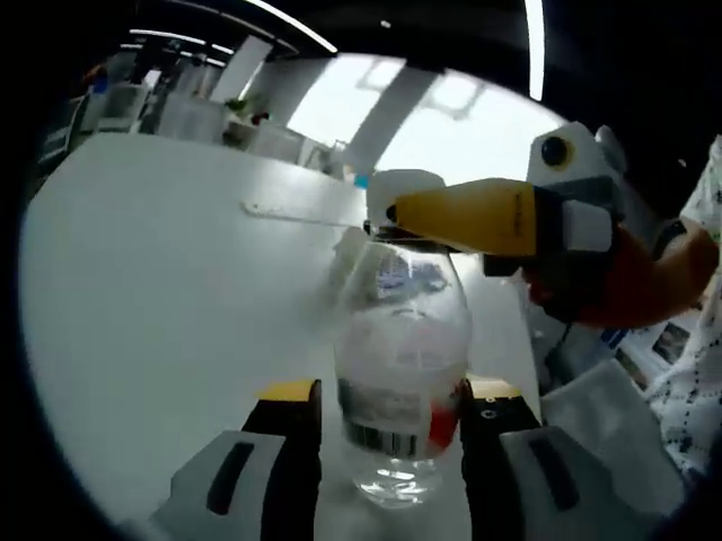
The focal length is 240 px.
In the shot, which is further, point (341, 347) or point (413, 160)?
point (413, 160)

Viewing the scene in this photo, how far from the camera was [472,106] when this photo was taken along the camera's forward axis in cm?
216.3

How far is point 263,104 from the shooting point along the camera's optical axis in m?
3.774

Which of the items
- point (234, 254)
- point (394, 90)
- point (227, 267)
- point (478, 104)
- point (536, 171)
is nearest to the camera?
point (536, 171)

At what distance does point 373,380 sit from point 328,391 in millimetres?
119

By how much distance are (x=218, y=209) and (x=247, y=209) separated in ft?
0.204

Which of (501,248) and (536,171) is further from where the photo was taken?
(536,171)

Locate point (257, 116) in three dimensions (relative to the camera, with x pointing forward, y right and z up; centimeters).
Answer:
(232.6, -168.7, 215.7)

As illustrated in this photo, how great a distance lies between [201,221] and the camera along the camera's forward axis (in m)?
0.249

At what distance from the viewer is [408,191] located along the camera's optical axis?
0.271 feet

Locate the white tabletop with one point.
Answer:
[158,293]

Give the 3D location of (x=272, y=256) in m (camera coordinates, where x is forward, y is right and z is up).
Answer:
(0.290, -0.146, 0.029)

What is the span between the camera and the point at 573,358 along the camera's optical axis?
133.0 centimetres

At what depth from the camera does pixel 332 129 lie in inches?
121.32

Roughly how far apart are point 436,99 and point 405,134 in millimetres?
645

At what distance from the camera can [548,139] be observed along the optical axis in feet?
0.382

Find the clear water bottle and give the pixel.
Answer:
(397, 372)

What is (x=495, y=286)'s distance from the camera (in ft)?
3.576

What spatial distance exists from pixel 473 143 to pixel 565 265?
9.128 feet
